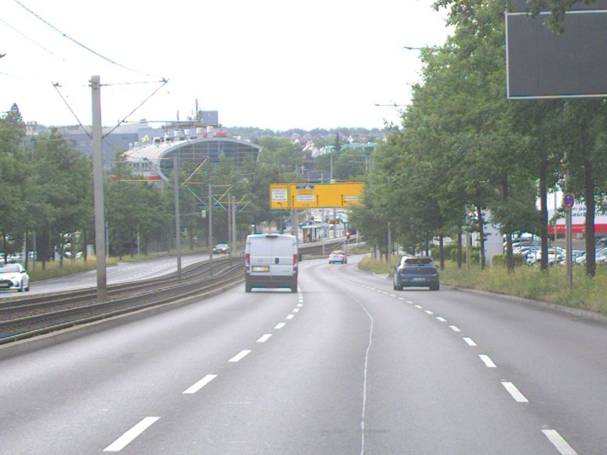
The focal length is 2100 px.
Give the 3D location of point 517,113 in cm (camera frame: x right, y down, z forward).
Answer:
(591, -313, 5783)

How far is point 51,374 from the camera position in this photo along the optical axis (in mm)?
23949

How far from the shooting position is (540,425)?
17445mm

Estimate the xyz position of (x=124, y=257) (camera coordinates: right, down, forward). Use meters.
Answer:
(-5.99, 1.00, 70.43)

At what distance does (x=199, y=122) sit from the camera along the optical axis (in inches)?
2764

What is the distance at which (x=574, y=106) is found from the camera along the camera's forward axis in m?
52.7

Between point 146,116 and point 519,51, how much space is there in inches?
889

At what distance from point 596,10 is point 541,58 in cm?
164

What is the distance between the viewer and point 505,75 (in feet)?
189

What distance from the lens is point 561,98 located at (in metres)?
47.6

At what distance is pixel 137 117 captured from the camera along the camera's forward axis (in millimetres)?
69947

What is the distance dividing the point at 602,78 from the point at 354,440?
108ft

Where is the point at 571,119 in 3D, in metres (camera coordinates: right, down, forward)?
(7.25, -2.89, 56.54)

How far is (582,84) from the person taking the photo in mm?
47757

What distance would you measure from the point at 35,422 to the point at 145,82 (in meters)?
53.2

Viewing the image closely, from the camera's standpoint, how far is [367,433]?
16.6 meters

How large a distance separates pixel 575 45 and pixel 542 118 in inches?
108
